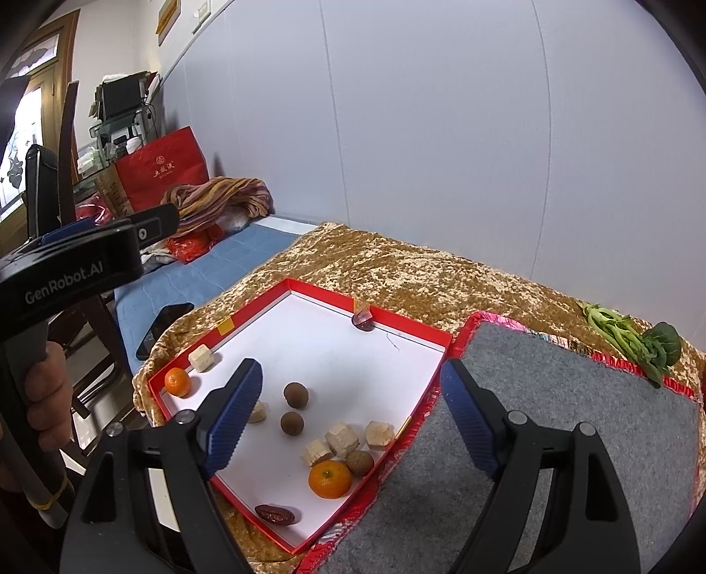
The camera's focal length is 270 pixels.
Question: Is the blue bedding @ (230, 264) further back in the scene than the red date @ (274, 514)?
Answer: yep

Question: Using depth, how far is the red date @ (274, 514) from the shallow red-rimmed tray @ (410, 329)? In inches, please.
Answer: 9.7

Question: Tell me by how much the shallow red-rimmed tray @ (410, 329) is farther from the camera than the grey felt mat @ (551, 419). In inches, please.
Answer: 4.8

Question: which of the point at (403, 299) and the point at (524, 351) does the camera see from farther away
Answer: point at (403, 299)

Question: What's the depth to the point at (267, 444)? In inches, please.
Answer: 8.6

